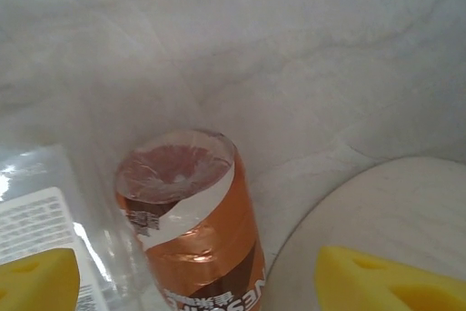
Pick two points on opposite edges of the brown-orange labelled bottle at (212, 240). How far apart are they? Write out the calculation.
True size ≈ 5.1 cm
Edge pixels: (145, 255), (257, 230)
Apparent size = √((257 - 145)² + (255 - 230)²) = 115 px
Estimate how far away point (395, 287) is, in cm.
6.8
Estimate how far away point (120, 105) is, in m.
0.182
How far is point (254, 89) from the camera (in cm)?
20.2
